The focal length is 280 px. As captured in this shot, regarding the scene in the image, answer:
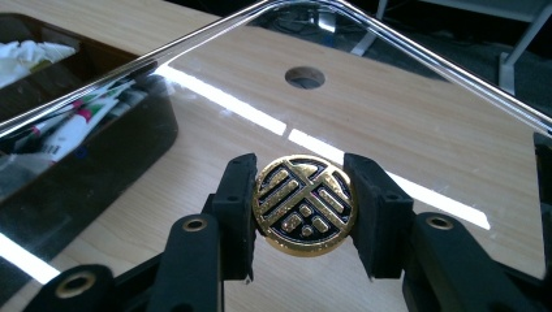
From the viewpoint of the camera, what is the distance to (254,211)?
87 mm

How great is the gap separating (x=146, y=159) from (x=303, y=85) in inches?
7.74

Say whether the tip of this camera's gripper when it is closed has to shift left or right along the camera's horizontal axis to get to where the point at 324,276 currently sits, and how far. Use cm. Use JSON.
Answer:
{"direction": "right", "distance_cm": 2.5}

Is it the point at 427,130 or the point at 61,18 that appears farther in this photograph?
the point at 61,18

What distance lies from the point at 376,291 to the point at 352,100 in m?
0.21

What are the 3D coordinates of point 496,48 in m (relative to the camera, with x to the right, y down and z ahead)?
(1.360, -0.660, 1.727)

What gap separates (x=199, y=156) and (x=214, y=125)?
0.141 feet

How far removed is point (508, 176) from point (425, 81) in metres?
0.15

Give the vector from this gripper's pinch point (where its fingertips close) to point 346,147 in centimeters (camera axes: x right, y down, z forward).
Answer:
(6.1, -1.5, 16.4)

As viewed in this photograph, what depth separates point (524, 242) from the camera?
0.22 metres

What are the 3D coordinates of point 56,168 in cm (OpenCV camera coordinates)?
(-13.5, 0.8, 17.3)

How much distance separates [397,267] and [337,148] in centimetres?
20.6

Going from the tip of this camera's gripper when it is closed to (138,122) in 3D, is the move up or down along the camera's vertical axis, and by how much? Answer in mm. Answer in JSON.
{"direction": "up", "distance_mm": 32}

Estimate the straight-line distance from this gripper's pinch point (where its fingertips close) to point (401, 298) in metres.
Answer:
0.14

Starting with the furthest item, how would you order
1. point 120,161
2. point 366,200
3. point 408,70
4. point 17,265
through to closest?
point 408,70 → point 120,161 → point 17,265 → point 366,200

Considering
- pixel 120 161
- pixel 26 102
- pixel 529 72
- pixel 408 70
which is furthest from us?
pixel 529 72

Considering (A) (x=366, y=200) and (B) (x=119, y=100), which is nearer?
(A) (x=366, y=200)

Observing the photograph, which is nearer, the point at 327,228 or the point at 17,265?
the point at 327,228

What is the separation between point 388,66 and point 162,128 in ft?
0.97

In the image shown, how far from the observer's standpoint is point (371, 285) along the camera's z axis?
7.58 inches

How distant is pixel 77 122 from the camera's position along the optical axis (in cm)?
22.0

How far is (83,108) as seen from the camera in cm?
23.5

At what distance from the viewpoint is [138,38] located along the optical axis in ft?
1.33

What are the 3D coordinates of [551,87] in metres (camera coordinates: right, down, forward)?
(1.456, -0.360, 1.488)

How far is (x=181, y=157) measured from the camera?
0.854 ft

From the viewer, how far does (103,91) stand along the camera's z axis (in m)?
0.25

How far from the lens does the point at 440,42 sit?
1.77m
